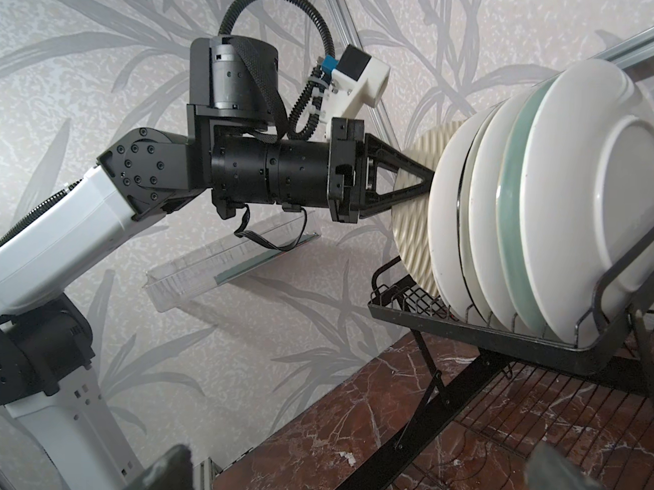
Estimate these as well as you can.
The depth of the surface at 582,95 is 21.0 centimetres.
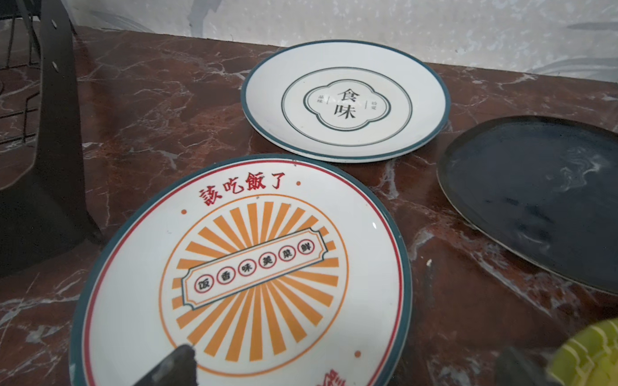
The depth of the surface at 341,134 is 27.5 centimetres.
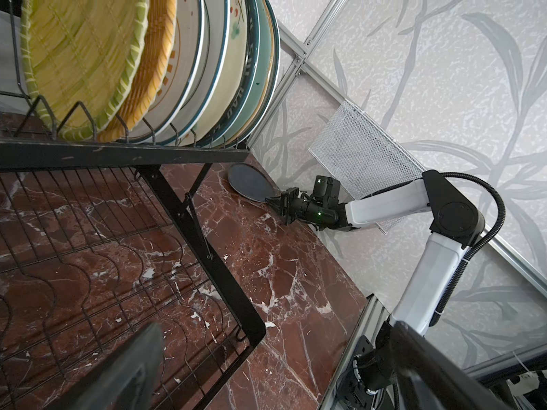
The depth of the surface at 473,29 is 58.1 centimetres.
